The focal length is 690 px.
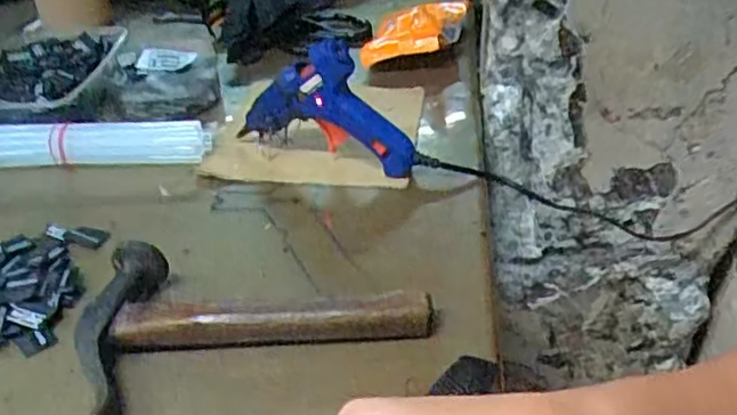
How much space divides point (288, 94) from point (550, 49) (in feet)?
0.63

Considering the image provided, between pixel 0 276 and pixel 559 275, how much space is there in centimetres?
43.2

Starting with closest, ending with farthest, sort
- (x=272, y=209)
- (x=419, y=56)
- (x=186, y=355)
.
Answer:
(x=186, y=355)
(x=272, y=209)
(x=419, y=56)

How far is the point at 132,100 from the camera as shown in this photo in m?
0.60

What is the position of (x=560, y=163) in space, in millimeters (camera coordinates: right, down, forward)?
(150, -34, 541)

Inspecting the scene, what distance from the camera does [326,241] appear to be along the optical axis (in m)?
0.45

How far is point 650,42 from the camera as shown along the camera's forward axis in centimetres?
47.4

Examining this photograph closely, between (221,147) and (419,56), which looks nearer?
(221,147)

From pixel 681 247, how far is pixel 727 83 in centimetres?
14.7

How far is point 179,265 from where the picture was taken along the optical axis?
442mm

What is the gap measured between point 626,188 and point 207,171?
0.33 m

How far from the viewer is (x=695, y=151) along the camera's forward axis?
1.706 feet

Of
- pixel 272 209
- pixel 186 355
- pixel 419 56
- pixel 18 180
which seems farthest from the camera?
pixel 419 56

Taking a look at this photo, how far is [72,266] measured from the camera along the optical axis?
443 millimetres

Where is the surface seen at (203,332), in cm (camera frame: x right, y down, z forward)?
(-8.8, 6.7, 36.9)

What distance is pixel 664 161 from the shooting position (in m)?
0.53

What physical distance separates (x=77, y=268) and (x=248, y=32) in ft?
1.10

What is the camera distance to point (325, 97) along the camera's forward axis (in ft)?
1.64

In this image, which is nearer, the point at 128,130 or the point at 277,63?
the point at 128,130

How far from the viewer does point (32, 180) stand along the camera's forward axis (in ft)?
1.78

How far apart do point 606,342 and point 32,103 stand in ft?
1.80

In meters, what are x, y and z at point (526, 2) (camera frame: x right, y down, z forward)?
(0.112, -0.146, 0.493)
